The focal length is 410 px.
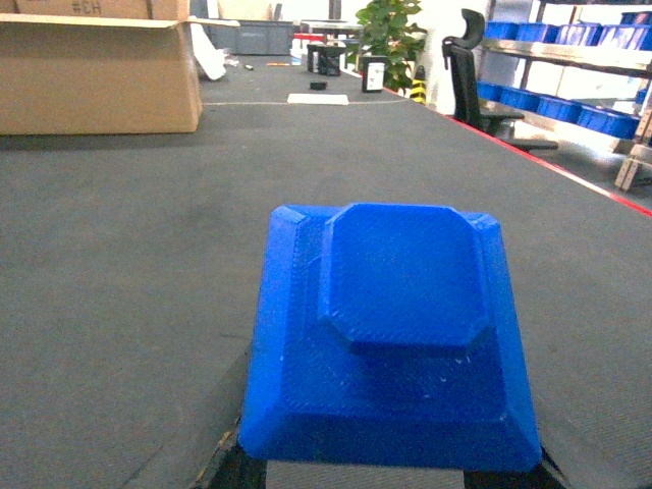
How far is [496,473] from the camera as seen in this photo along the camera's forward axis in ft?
0.222

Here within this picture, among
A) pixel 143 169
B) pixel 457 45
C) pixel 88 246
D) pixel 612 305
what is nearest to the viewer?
pixel 612 305

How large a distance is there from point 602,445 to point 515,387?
33.4 cm

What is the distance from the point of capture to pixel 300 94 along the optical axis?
1537mm

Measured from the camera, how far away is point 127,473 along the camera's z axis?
0.288 m

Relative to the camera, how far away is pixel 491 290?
0.069 meters

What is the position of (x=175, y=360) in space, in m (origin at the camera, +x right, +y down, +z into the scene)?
(-0.148, 0.096, 0.378)

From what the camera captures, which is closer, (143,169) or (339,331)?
(339,331)

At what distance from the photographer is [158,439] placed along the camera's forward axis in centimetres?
30.9

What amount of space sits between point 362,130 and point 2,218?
0.818m

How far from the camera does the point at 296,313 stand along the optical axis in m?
0.066

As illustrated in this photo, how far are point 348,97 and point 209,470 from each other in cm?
160.4

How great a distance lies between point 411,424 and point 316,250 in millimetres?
32

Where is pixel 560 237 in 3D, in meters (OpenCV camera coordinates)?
(0.342, -0.027, 0.626)

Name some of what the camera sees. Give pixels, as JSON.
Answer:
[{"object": "cardboard box", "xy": [97, 76]}]

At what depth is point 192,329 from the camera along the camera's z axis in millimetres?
414

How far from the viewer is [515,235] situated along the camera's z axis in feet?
2.059

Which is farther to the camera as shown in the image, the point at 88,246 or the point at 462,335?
the point at 88,246
